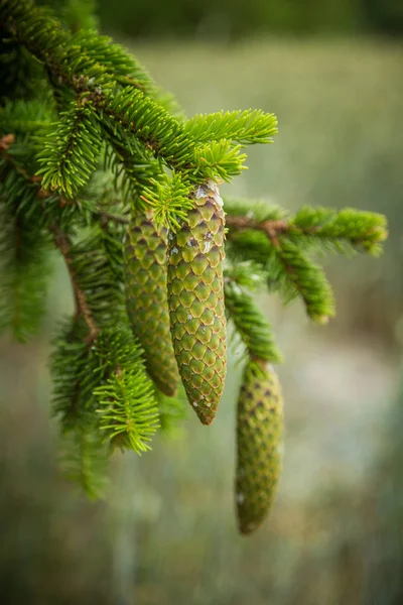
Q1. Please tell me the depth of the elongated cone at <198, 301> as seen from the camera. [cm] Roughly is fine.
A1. 38 cm.

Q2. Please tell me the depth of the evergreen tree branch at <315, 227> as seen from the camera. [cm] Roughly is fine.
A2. 51 cm.

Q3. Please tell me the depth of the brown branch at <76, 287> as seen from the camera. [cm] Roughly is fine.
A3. 48 cm.

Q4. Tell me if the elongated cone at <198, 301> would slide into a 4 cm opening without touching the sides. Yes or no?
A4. yes

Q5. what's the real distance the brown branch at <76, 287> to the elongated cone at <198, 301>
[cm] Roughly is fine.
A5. About 12 cm.

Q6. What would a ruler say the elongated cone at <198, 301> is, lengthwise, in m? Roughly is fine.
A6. I'd say 0.11 m.

